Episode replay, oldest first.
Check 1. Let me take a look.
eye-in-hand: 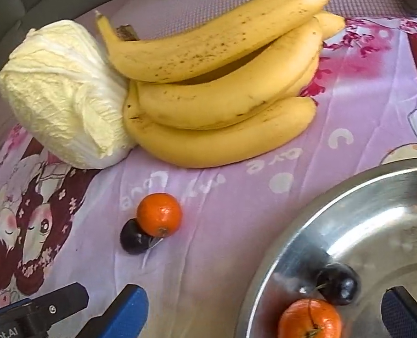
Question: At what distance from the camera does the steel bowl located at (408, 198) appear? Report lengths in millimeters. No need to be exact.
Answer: 148

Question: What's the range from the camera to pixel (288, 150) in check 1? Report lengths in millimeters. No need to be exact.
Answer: 225

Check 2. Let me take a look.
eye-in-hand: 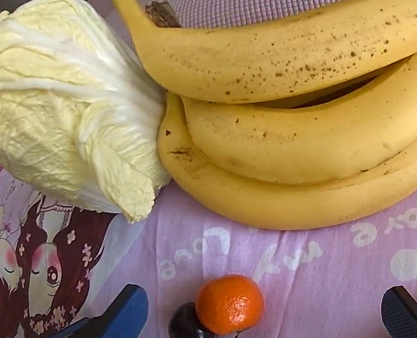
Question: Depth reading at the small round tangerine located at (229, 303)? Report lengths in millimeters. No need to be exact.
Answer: 131

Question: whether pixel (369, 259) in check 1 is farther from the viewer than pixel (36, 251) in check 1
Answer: No

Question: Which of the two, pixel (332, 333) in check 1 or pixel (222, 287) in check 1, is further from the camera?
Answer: pixel (222, 287) in check 1

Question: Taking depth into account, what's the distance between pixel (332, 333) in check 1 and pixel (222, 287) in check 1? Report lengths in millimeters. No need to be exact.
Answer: 85

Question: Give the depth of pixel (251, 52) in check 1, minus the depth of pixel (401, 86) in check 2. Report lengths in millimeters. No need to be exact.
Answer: 97

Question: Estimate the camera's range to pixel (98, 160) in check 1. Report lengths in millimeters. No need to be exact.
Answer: 273

